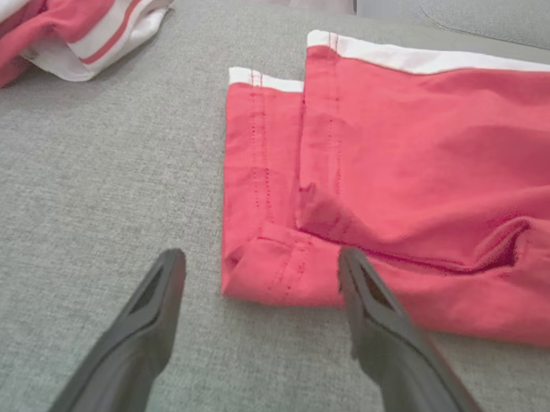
- If I drew a straight line from point (x=107, y=32) to point (x=77, y=222), how long would it be (mm)? Leave out the unit.
= 117
- Length of the straight line joining point (x=202, y=320) and point (x=507, y=252) (mm)? Leave out the unit.
= 106
- How far does the camera sit from point (x=202, y=320) (mm)? Leave out the unit.
= 121
- Estimate the distance between the camera and point (x=389, y=325). In mm, please. Leave out the unit.
= 77
- Estimate how far from the lens point (x=372, y=1) is. In mm, please. Leave out the unit.
= 961
